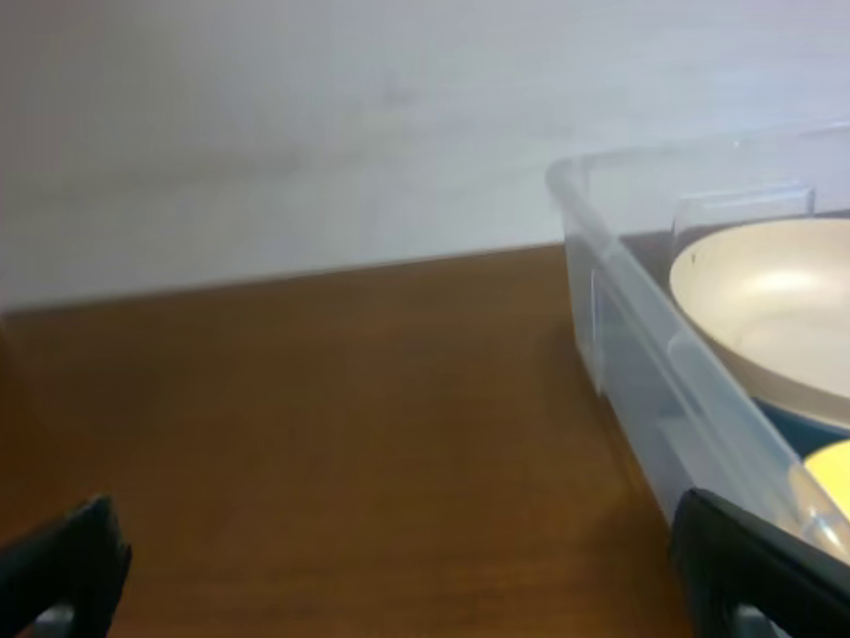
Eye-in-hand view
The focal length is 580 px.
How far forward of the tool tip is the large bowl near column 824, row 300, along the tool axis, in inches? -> I'd say 10.8in.
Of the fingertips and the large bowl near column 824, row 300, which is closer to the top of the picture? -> The large bowl near column 824, row 300 is closer to the top edge than the fingertips.
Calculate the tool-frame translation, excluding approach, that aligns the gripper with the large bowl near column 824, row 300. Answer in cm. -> Go 27.9cm right and 8.2cm down.
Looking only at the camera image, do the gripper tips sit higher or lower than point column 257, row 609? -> The gripper tips are higher in the camera image.
